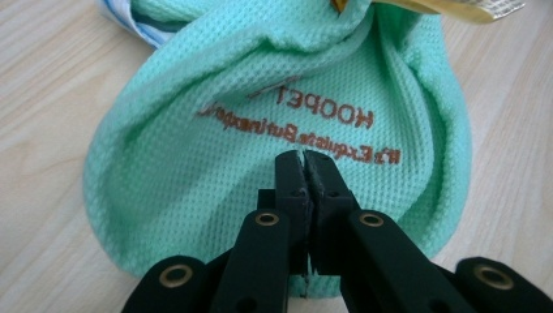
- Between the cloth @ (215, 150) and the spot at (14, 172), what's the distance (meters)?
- Best guess: 0.081 m.
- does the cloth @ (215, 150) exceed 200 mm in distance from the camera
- no
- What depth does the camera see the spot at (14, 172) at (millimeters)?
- I'd say 107 mm.
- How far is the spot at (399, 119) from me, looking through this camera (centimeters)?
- It's about 11.8 cm away.
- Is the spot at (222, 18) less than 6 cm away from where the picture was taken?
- no
